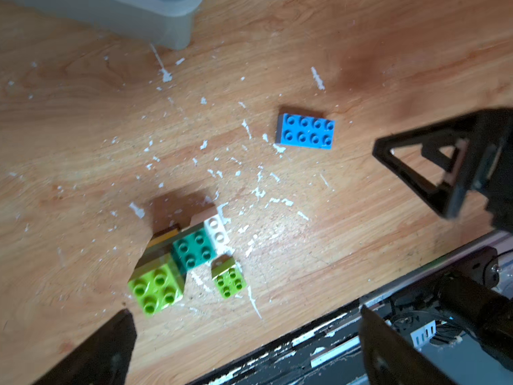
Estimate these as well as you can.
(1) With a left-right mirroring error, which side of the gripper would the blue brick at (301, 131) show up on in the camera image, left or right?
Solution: left
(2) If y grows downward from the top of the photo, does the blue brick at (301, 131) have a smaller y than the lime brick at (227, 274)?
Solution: yes
